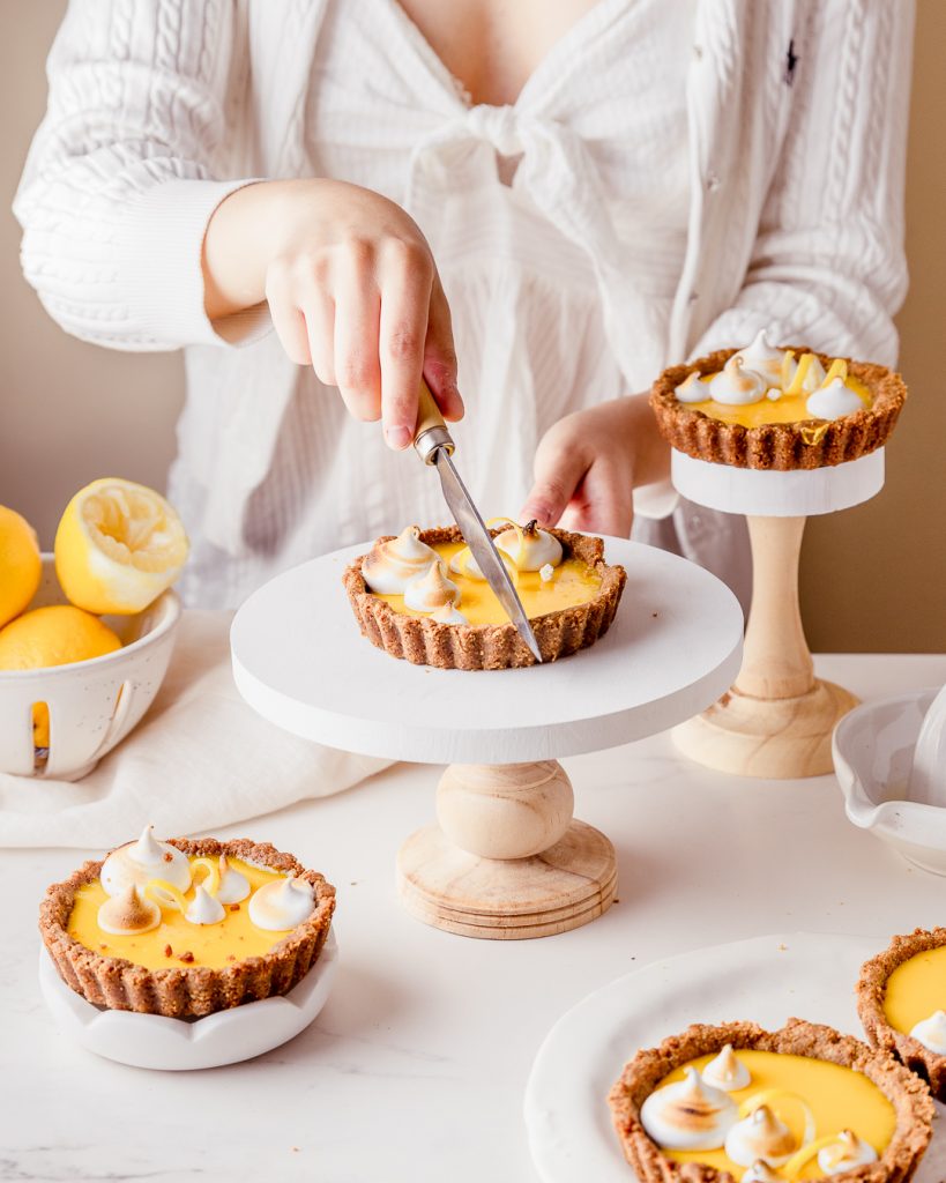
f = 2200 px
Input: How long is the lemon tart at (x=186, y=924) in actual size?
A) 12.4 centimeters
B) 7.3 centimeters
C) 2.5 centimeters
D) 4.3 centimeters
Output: A
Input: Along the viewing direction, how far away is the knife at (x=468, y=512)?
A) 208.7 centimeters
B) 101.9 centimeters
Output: B
